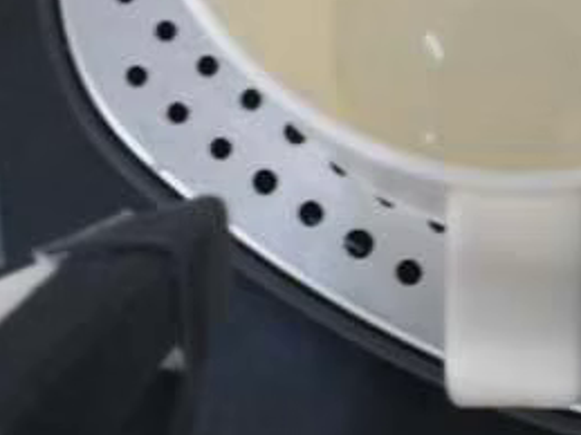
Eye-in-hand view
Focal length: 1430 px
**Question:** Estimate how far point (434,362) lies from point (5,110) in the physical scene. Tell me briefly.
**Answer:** That's roughly 10.0 centimetres.

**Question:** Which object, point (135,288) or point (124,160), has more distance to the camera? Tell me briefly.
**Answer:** The farther one is point (124,160).

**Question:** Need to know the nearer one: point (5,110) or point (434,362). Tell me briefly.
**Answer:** I'd say point (434,362).

